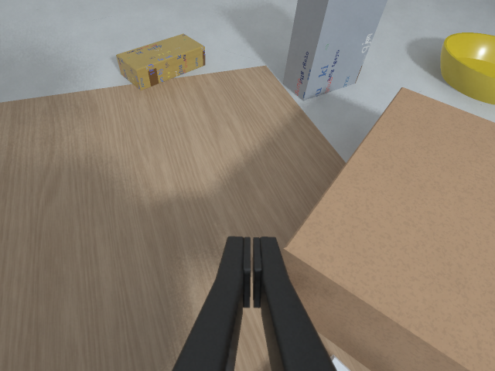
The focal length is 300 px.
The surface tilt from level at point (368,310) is 90°.
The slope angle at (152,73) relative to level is 90°.
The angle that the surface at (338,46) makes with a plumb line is 0°.
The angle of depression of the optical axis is 50°.
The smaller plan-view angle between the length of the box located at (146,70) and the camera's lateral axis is 45°.
